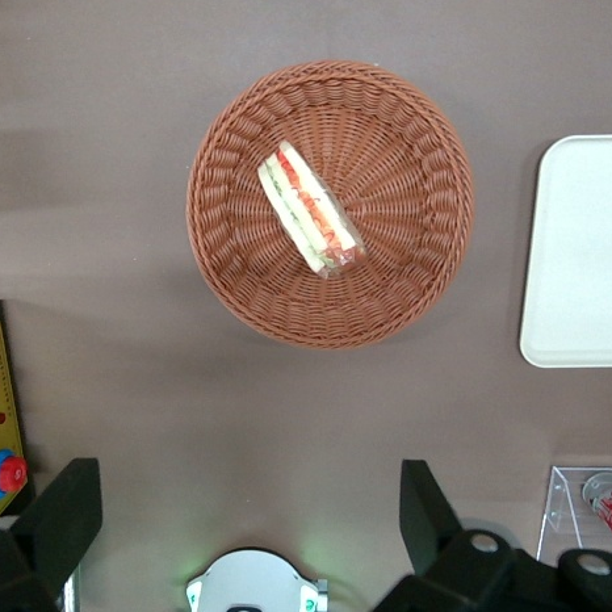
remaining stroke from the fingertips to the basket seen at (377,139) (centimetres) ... 41
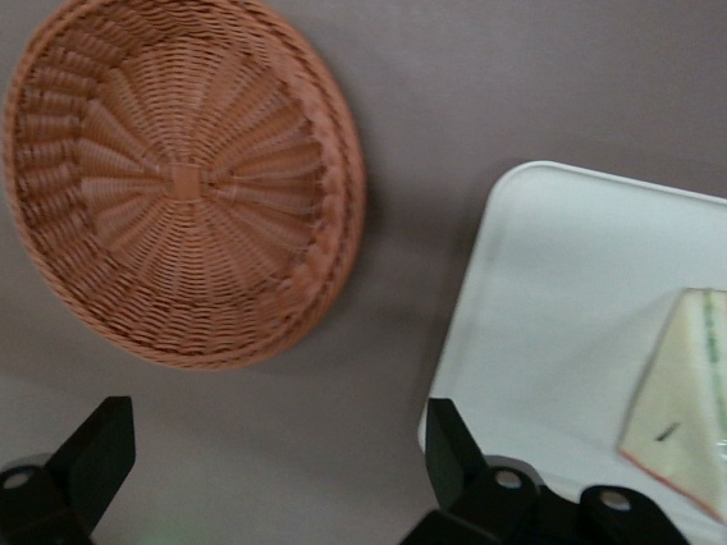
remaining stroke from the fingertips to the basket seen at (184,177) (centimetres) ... 26
